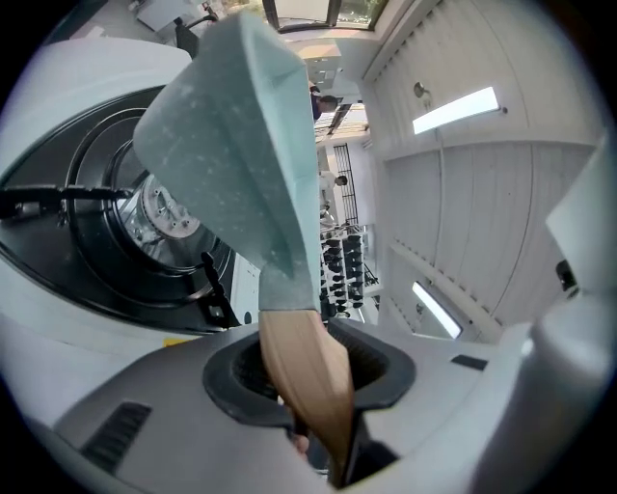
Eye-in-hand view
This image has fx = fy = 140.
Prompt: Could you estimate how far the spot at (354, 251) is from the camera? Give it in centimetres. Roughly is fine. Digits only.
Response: 290

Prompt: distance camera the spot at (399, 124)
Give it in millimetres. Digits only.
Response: 1971

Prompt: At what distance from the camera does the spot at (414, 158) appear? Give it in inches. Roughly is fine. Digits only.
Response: 78

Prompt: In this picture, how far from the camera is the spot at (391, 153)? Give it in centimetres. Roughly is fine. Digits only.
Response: 247

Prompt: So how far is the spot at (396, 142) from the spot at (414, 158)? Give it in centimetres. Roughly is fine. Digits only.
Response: 62

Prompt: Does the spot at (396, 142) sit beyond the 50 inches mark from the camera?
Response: Yes.

